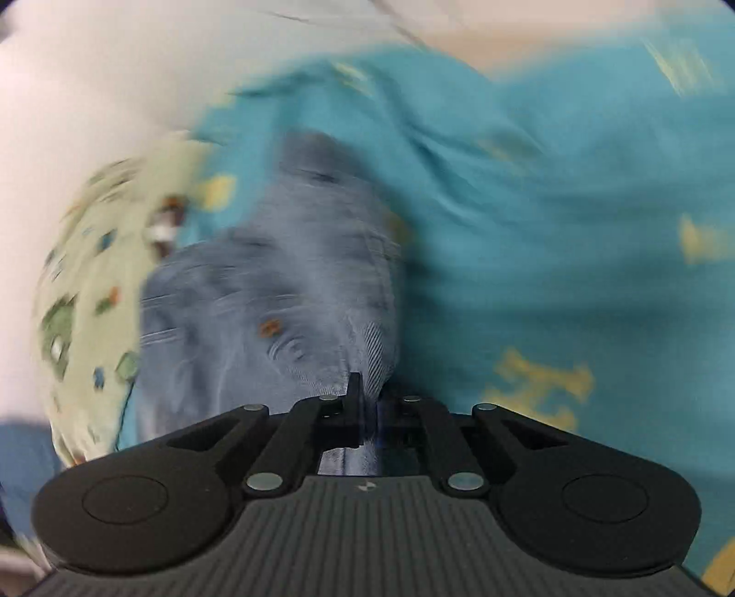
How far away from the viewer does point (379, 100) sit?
0.776 feet

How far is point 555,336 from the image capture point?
0.14 meters

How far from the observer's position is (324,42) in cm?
36.6

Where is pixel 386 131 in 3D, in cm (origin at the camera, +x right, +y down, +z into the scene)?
(1.3, -12.2, 22.4)

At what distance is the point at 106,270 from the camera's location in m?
0.52

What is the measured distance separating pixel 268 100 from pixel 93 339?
1.772 feet

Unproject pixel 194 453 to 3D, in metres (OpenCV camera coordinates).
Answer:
(-0.037, 0.032, 0.061)

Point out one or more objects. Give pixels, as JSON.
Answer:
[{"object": "shorts", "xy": [276, 294]}]

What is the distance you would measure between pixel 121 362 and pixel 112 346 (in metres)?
0.04

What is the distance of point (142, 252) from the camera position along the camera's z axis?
456mm

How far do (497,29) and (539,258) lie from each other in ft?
0.90

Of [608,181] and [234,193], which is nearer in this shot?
[608,181]

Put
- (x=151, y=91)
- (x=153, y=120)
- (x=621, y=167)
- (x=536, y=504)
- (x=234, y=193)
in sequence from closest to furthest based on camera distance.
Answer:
(x=536, y=504)
(x=621, y=167)
(x=234, y=193)
(x=151, y=91)
(x=153, y=120)

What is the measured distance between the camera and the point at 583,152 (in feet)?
0.46

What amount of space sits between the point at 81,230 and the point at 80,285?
204 mm

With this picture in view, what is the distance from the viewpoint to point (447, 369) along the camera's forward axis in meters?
0.17

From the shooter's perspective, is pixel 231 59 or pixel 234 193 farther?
pixel 231 59

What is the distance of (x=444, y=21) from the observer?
26.7 cm
